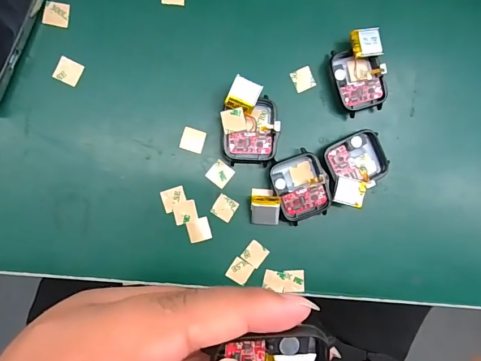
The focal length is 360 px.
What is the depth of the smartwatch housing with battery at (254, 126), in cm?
24.8
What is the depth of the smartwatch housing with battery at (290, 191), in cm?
25.5
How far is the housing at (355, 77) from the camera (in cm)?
26.2
